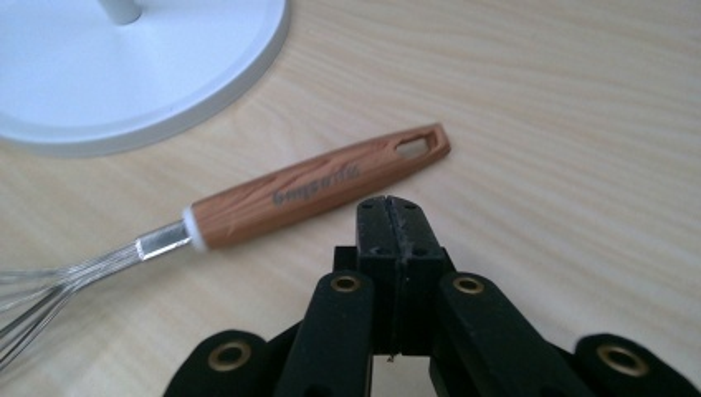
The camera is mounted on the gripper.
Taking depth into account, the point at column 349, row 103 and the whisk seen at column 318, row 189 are 0.069 m apart.
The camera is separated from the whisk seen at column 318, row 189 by 0.153 m.
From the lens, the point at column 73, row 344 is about 0.144 m away.
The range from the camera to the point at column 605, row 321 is 0.136 m.
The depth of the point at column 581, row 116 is 0.185 m.
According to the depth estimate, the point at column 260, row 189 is 0.149 m from the camera.
